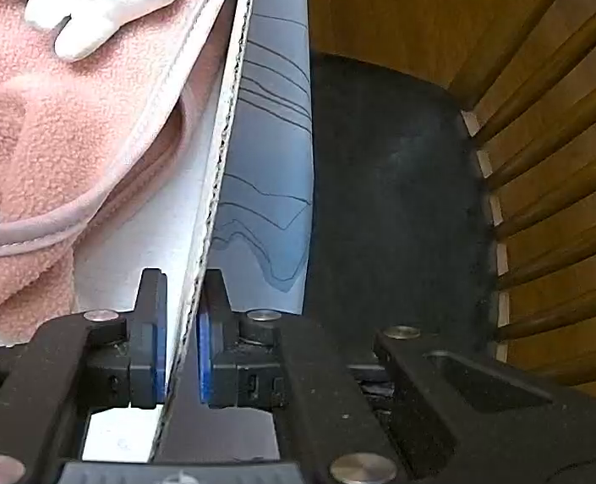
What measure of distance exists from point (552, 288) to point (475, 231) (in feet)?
1.542

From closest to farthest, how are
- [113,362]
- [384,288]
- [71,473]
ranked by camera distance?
1. [71,473]
2. [113,362]
3. [384,288]

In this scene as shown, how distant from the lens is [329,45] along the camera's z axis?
3.841 feet

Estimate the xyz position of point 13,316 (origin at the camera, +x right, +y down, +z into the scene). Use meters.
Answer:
(-0.083, 0.024, 0.174)

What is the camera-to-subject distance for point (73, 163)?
0.186 m

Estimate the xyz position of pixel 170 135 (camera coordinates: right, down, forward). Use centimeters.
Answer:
(-4.6, -3.8, 22.4)

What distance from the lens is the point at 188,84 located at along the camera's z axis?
8.73 inches

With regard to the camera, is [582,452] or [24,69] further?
[24,69]

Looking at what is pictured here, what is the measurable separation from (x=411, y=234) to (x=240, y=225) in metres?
0.401

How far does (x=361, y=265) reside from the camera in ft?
1.986

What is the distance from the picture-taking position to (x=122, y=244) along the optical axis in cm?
22.8

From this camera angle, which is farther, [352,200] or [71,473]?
[352,200]

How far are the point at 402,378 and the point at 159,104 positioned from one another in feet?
0.493

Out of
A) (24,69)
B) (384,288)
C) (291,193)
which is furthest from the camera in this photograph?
(384,288)

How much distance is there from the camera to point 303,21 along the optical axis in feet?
0.919

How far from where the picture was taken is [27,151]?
179 millimetres

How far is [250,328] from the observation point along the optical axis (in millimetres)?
104

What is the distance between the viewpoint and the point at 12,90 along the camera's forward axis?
0.198 m

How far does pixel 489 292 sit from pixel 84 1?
1.701ft

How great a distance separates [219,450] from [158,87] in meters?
0.129

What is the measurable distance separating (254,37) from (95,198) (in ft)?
0.425

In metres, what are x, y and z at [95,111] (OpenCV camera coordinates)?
(-0.069, -0.044, 0.205)

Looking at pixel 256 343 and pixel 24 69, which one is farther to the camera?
pixel 24 69
